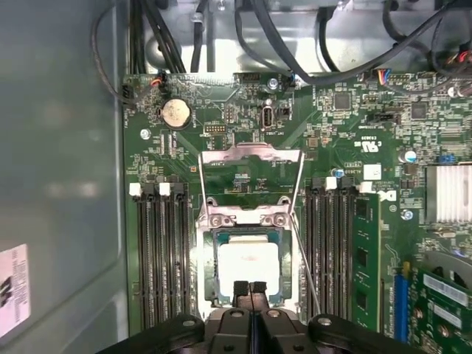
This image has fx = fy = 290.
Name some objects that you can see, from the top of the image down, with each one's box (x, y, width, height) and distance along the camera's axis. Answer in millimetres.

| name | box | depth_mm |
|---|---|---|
| black cable | [251, 0, 206, 86] | 152 |
| black cable | [190, 0, 18, 72] | 228 |
| black cable | [382, 0, 50, 67] | 204 |
| black cable | [139, 0, 40, 73] | 223 |
| black cable | [128, 0, 9, 74] | 227 |
| black cable | [91, 3, 62, 102] | 174 |
| black cable | [317, 7, 23, 65] | 223 |
| black cable | [154, 7, 33, 66] | 222 |
| black cable | [235, 8, 56, 69] | 229 |
| black cable | [431, 11, 41, 68] | 208 |
| green expansion card | [123, 73, 349, 280] | 214 |
| black cable | [384, 77, 69, 18] | 215 |
| silver heat sink | [426, 165, 46, 58] | 211 |

